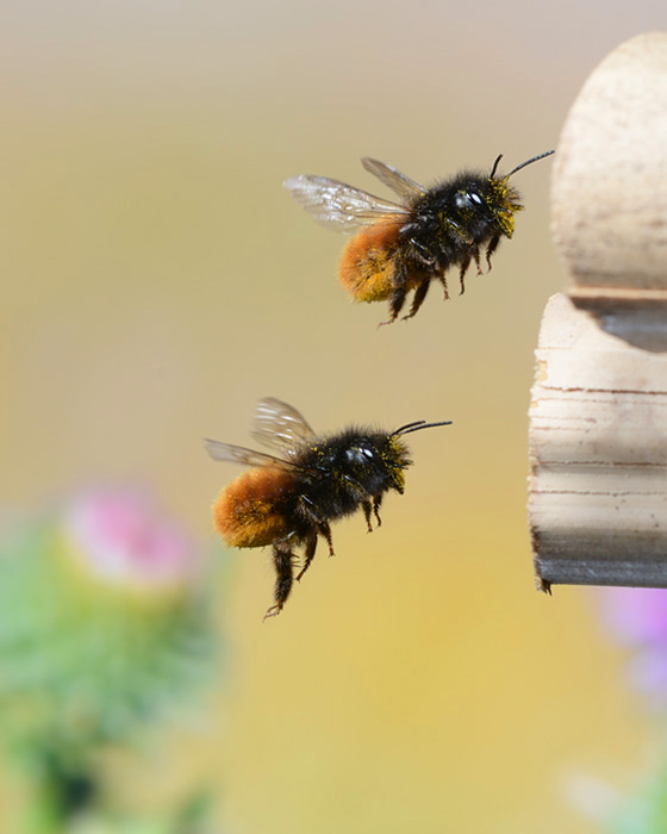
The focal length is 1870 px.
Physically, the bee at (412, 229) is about 1.4cm in length.
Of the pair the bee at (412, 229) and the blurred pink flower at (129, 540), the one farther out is the blurred pink flower.
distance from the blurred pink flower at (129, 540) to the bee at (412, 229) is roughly 8.1cm
